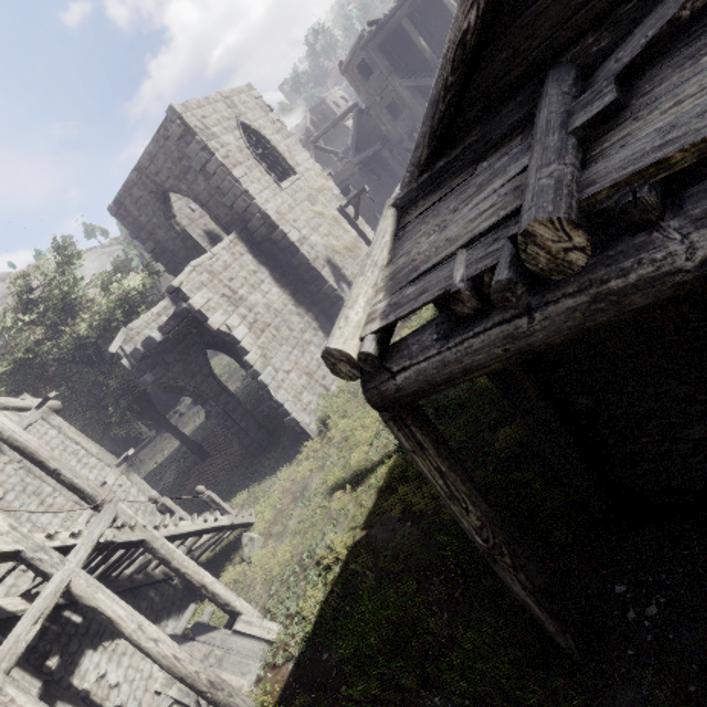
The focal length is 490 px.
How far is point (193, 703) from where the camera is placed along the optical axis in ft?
31.6

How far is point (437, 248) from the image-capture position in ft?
14.4

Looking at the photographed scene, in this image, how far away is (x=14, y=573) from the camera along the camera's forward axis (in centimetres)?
965

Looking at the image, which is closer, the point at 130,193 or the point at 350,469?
the point at 350,469

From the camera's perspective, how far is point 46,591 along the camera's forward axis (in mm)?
7299

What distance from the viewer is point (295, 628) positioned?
32.6 ft

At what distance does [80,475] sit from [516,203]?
1008cm

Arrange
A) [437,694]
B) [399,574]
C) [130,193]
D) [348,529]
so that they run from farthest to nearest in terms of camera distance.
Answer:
[130,193], [348,529], [399,574], [437,694]

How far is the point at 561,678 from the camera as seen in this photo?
544cm

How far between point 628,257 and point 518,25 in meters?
2.68

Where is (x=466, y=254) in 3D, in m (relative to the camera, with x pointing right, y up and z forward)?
(0.89, 0.79, 3.99)

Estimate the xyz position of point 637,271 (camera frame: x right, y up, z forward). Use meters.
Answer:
(1.63, 0.47, 2.94)

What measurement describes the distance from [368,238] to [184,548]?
514 inches

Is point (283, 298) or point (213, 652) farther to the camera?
point (283, 298)

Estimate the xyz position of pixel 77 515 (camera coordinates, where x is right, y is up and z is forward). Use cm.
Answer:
(-721, -422, 1222)

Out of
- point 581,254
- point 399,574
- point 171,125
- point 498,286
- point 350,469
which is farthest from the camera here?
point 171,125

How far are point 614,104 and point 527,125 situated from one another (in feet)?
4.29

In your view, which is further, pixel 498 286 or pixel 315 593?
pixel 315 593

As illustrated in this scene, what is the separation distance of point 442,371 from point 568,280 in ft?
3.99

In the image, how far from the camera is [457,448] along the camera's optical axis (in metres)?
11.1

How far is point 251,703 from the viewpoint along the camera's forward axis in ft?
29.1

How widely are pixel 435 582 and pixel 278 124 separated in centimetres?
2035

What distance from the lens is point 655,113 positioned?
3163mm
